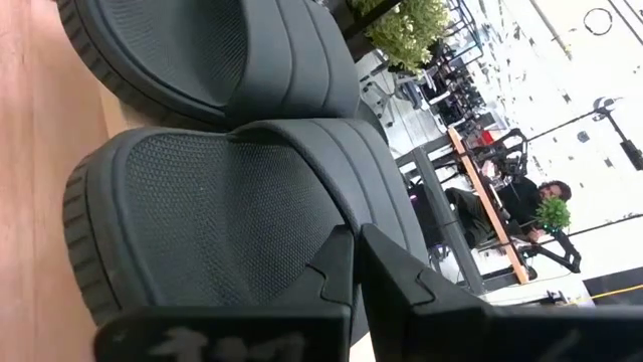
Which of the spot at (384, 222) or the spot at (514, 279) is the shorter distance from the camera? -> The spot at (384, 222)
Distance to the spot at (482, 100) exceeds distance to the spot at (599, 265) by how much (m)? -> ~1.01 m
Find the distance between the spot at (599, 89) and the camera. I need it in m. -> ~2.88 m
